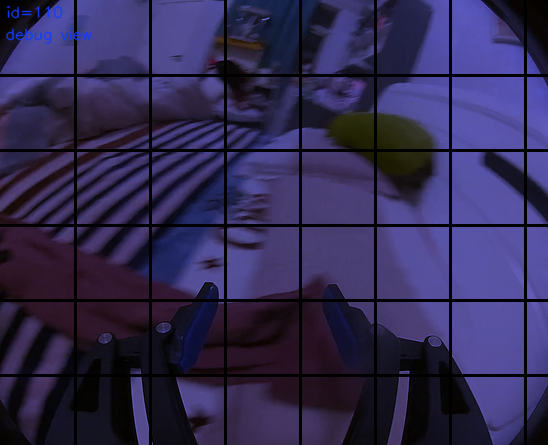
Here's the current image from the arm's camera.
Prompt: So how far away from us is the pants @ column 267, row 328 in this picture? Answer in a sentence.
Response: The pants @ column 267, row 328 is at a depth of 8.0 inches.

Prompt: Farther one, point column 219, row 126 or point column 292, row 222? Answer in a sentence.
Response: Checking point column 219, row 126 against point column 292, row 222, the farther from the camera turns out to be point column 219, row 126.

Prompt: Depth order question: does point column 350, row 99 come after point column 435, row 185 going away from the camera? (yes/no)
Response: yes

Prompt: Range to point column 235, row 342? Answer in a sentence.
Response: Measured from the camera, point column 235, row 342 is 7.7 inches away.

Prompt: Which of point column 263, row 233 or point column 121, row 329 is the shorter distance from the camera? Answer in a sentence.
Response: The nearer to the camera, of point column 263, row 233 and point column 121, row 329, is point column 121, row 329.

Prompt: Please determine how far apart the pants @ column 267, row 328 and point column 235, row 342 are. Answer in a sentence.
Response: The 3D distance between the pants @ column 267, row 328 and point column 235, row 342 comes to 1.4 inches.

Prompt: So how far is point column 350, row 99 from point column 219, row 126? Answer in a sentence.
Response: The estimated distance from point column 219, row 126 to point column 350, row 99 is 44.4 inches.

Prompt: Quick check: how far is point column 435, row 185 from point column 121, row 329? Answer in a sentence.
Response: A straight line from point column 435, row 185 to point column 121, row 329 would be 29.3 inches long.

